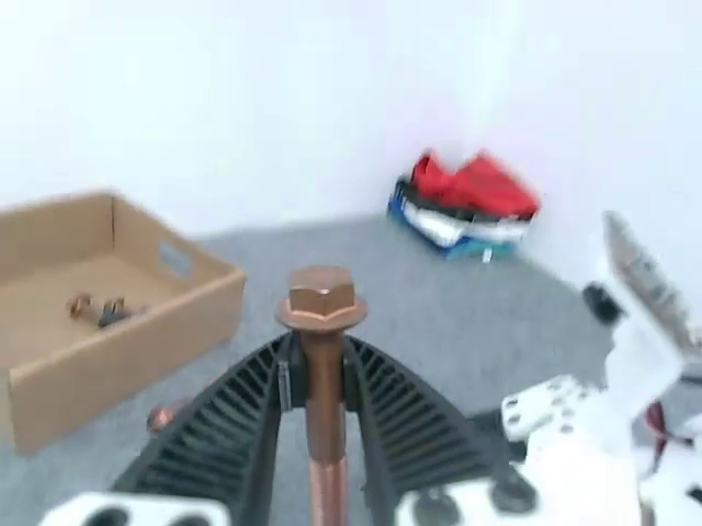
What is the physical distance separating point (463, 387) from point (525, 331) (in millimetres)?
158

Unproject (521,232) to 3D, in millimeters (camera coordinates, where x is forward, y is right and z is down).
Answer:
(753, 261, -46)

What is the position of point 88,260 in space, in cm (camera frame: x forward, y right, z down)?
(50.0, -26.3, -0.3)

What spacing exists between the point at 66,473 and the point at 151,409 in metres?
0.069

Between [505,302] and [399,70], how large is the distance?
34.4cm

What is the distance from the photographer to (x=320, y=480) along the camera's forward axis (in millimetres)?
146

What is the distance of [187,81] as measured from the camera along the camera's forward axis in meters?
0.510

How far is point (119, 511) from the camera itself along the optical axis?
0.071 m

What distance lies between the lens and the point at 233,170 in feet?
1.947

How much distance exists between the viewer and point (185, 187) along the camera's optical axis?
0.567m

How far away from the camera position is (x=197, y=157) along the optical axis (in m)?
0.558

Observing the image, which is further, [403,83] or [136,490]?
[403,83]

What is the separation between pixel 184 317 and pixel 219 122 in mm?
264

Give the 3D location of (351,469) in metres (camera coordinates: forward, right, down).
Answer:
(0.364, 0.001, 0.151)

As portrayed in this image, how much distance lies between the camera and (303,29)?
0.561 meters

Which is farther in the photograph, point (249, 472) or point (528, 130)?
point (528, 130)

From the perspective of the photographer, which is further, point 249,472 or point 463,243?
point 463,243

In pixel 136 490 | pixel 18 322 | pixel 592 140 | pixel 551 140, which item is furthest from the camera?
pixel 551 140

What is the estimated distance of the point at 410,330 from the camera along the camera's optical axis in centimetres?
53.4

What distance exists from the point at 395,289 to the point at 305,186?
0.641ft

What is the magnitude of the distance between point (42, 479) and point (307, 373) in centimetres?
27.3

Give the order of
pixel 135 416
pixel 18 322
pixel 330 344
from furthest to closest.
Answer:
pixel 18 322, pixel 135 416, pixel 330 344

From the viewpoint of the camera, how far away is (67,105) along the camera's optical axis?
0.453 meters
